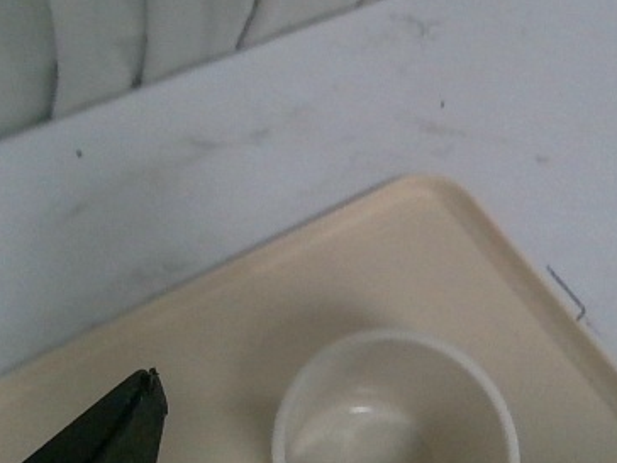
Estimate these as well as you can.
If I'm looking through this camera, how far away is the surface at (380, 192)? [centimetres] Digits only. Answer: 40.3
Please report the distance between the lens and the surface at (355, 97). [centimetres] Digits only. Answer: 45.4
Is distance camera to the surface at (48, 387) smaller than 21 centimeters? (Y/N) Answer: N
